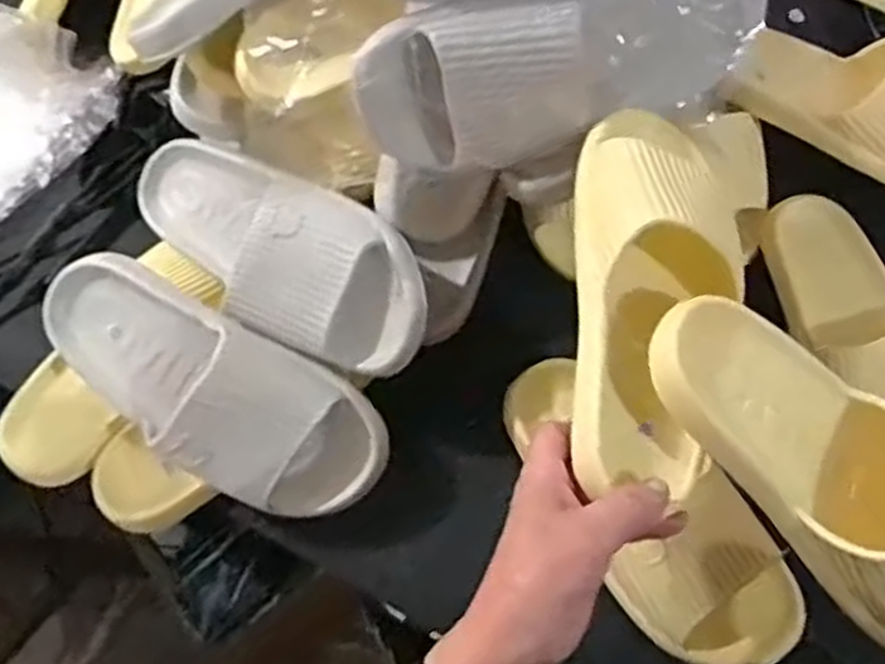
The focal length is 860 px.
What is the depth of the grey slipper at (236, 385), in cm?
58.9
